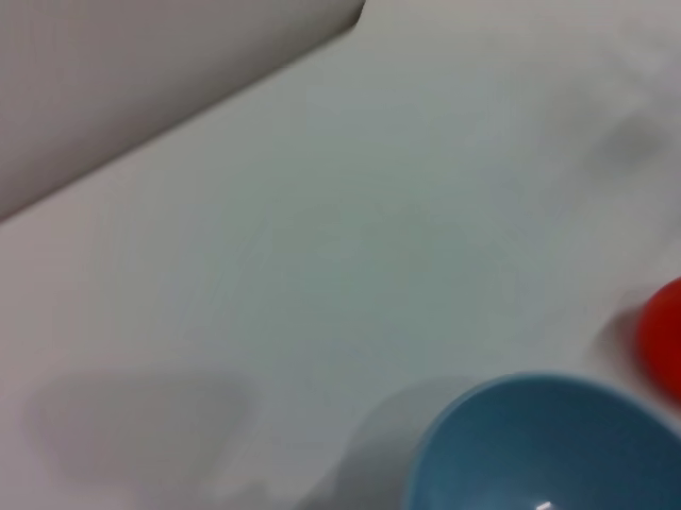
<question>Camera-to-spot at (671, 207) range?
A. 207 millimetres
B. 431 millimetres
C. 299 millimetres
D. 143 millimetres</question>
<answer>B</answer>
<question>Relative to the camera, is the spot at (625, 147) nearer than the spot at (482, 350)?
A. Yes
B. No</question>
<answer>B</answer>
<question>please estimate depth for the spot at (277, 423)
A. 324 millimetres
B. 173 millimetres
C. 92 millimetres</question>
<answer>A</answer>
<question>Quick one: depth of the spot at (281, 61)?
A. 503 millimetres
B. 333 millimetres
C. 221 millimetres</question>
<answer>A</answer>
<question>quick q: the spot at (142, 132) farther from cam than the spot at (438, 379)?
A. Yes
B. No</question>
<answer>A</answer>
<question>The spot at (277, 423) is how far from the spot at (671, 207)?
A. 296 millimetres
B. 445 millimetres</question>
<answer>A</answer>
